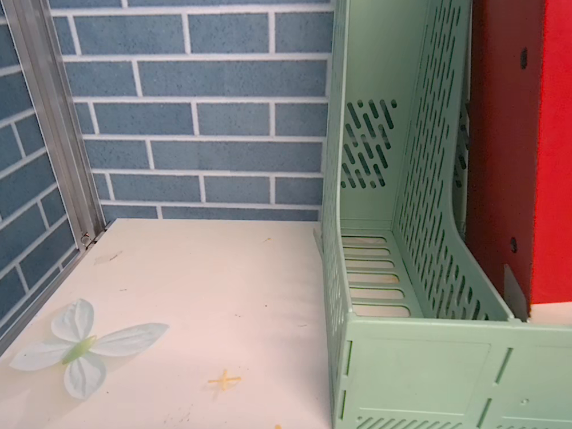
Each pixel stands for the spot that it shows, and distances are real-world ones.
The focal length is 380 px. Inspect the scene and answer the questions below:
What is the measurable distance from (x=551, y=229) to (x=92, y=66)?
1.492 feet

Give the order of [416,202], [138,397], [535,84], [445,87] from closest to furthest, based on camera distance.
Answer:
[535,84]
[138,397]
[445,87]
[416,202]

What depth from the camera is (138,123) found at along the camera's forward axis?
0.458m

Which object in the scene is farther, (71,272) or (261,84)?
(261,84)

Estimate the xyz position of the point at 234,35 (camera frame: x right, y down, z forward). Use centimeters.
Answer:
(-5.4, -17.2, 41.1)

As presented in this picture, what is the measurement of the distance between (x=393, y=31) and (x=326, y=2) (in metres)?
0.079

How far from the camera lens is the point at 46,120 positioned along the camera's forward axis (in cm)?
43.2

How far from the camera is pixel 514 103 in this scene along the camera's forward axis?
18.9cm

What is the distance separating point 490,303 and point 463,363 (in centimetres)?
3.5

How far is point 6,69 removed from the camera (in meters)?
0.388

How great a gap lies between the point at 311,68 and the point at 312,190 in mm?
128

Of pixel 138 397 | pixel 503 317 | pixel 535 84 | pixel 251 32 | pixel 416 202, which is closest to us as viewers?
pixel 535 84

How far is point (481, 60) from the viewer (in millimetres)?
240

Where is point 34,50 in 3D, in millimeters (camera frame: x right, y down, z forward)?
(-265, -159, 406)

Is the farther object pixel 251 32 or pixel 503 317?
pixel 251 32

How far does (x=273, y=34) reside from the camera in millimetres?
407

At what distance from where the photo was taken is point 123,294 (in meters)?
0.344

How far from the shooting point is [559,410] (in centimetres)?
20.7

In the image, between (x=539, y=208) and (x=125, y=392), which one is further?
(x=125, y=392)

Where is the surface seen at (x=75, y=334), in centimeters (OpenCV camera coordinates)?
(-17.0, 9.2, 29.9)

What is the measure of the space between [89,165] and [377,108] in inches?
13.90

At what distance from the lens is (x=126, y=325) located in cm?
30.9

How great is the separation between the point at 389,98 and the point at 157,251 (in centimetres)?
27.6
